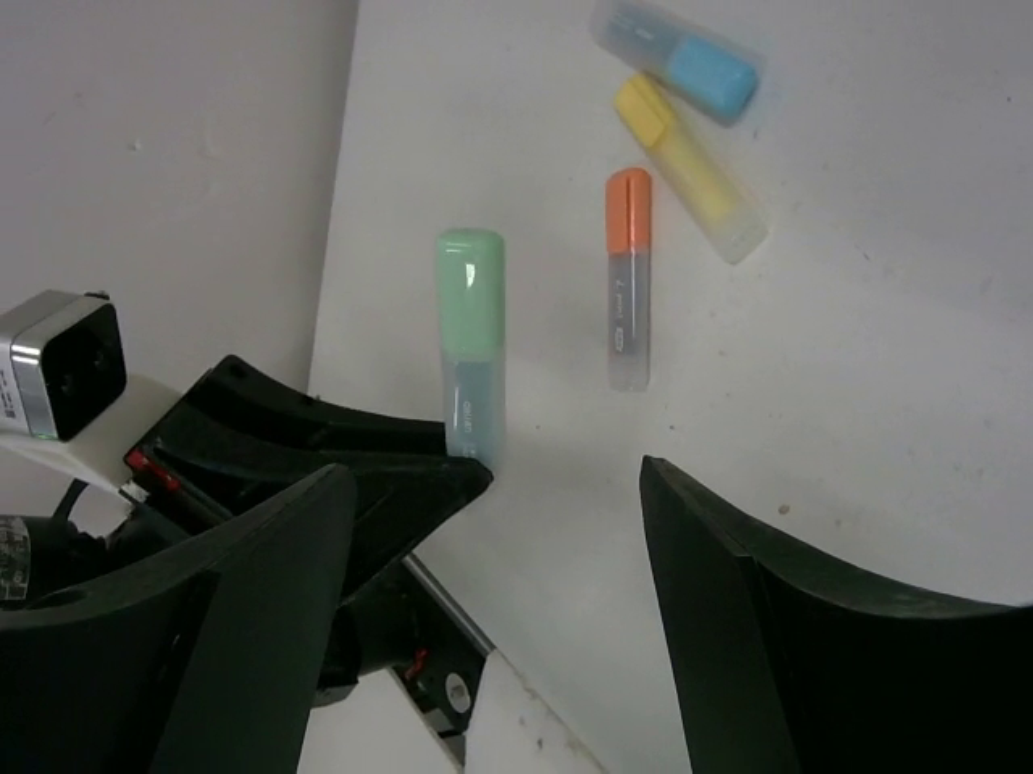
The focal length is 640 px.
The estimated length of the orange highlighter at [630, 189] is twelve centimetres.
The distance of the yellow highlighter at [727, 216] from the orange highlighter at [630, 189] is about six centimetres.
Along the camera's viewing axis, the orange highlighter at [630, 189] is thirty-three centimetres out.
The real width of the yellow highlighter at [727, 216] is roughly two centimetres.
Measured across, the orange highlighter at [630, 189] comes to two centimetres.
